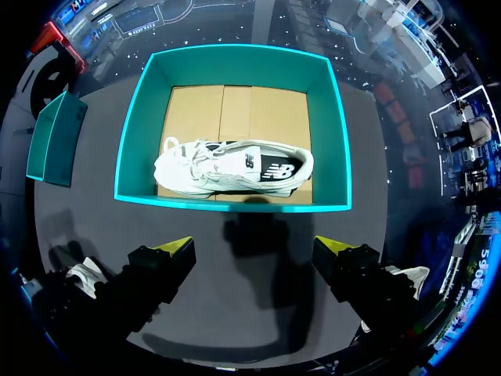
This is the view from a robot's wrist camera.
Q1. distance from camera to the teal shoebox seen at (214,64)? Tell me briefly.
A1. Estimated at 287 mm.

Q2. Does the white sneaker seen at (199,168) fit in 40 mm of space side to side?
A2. no

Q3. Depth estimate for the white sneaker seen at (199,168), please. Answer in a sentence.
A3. I'd say 256 mm.

